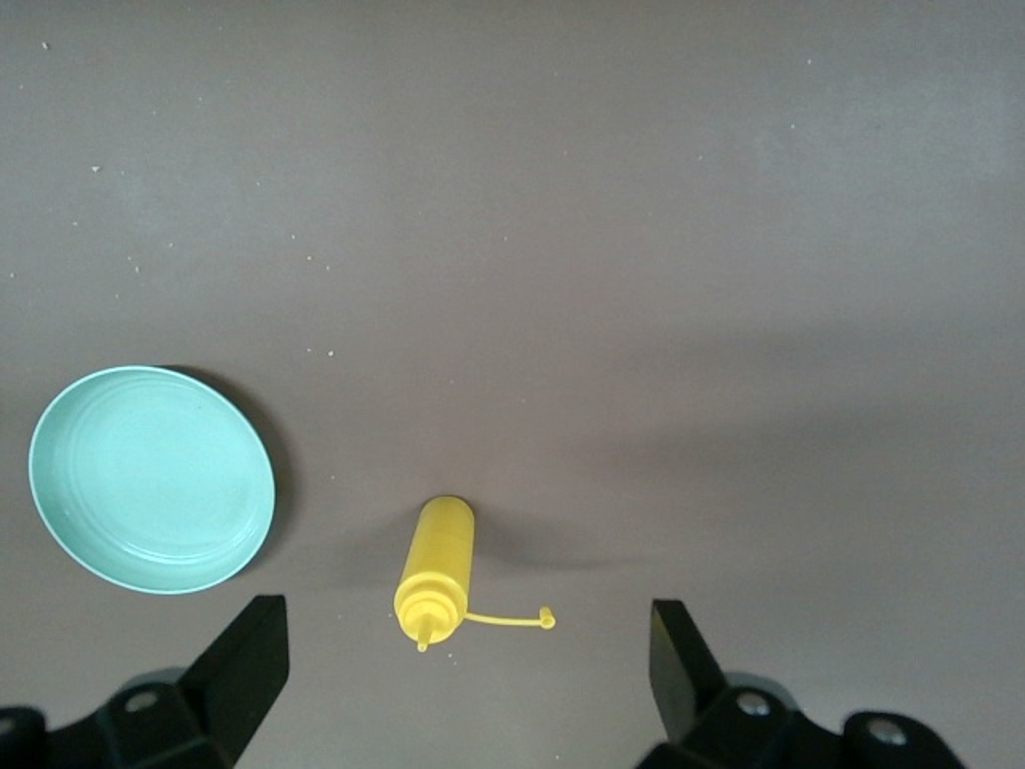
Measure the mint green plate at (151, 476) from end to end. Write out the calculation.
Actual size ≈ 19.7 cm
Edges: (31, 480), (273, 480)
Size in the image = 273 - 31 = 242 px
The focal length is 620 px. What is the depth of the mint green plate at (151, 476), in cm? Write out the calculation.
Depth = focal length × actual size / size in the image = 620 × 19.7 / 242 = 50.5 cm
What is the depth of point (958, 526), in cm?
54.2
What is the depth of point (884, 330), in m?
0.503
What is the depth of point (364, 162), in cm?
47.1
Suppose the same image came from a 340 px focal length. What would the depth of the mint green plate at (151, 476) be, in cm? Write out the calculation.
Depth = focal length × actual size / size in the image = 340 × 19.7 / 242 = 27.7 cm
